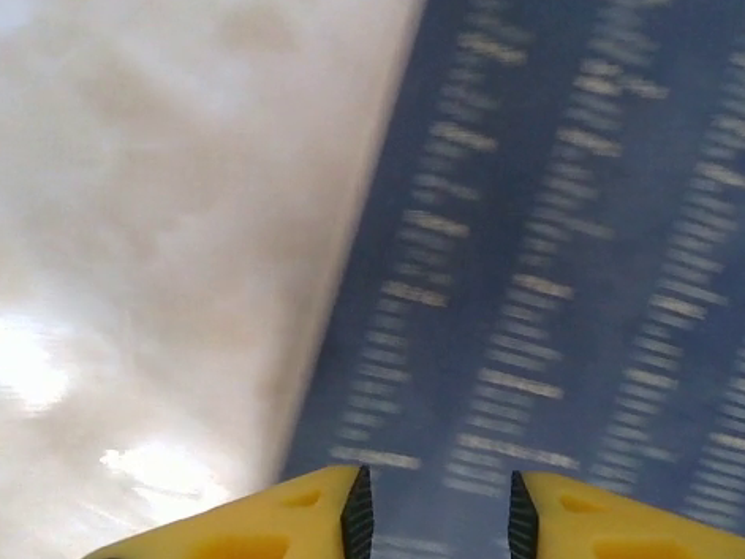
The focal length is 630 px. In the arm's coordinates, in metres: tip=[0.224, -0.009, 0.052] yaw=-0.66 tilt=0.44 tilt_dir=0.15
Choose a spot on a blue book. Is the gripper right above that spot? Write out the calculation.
Blue book: at (660, 125)
Spot straight below the gripper: (383, 409)
Gap right in the image ~ 0.064 m
Gap up in the image ~ 0.061 m
Image right, in the arm's axes = (cos(yaw), sin(yaw)) = (cos(-0.66), sin(-0.66)) = (0.790, -0.613)
Image up, in the arm's axes = (-sin(yaw), cos(yaw)) = (0.613, 0.790)
Move = gap right * image right + gap up * image up = 0.064 * (0.790, -0.613) + 0.061 * (0.613, 0.790) = (0.088, 0.009) m
Target = tip + move = (0.224, -0.009) + (0.088, 0.009) = (0.312, 0.000) m
Distance to move = sqrt(0.088**2 + 0.009**2) = 0.088 m
Lined up (within 0.02 m)? 0.088 >= 0.02, so no
